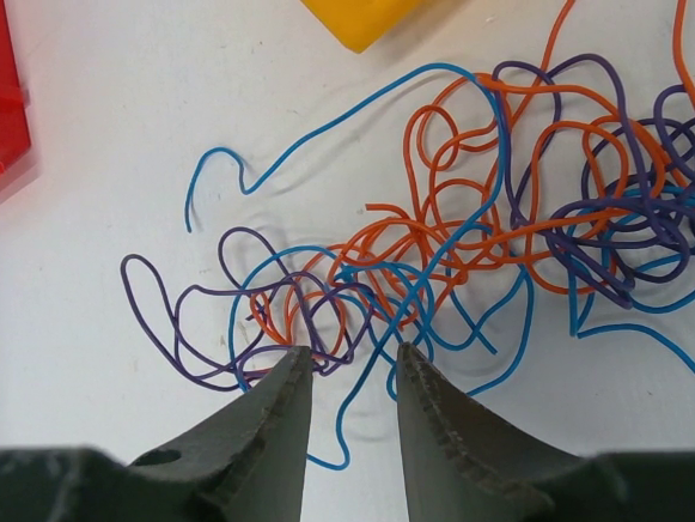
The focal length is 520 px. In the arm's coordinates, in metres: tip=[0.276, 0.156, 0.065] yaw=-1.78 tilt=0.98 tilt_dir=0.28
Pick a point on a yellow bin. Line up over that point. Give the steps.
Yellow bin: pixel (363, 30)
Where the gripper would land: (436, 332)
Offset right in the image ≈ -0.010 m
Offset up in the image ≈ 0.101 m
Image right, in the arm's axes = (cos(yaw), sin(yaw)) = (cos(-1.78), sin(-1.78)) = (-0.208, -0.978)
Image up, in the arm's axes = (-sin(yaw), cos(yaw)) = (0.978, -0.208)
Move = offset right × image right + offset up × image up = -0.010 × (-0.208, -0.978) + 0.101 × (0.978, -0.208) = (0.101, -0.011) m
Goal = tip + move = (0.276, 0.156) + (0.101, -0.011) = (0.377, 0.145) m
Length of the move = √(0.101² + (-0.011)²) = 0.102 m
Lined up before moving (within 0.02 m)? 0.102 ≥ 0.02, so no
